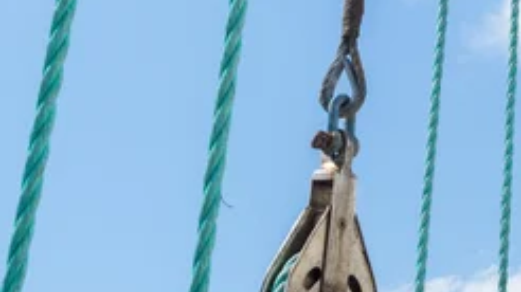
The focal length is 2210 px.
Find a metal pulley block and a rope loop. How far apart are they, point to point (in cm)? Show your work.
Metal pulley block: pixel (325, 278), depth ≈ 215.9 cm
Rope loop: pixel (354, 81), depth ≈ 224.7 cm
Gap across the image ≈ 18.8 cm
Depth gap = 224.7 - 215.9 = 8.8 cm
Straight-line distance = √(gap across the image² + depth gap²) = √(18.8² + 8.8²) = 20.8 cm
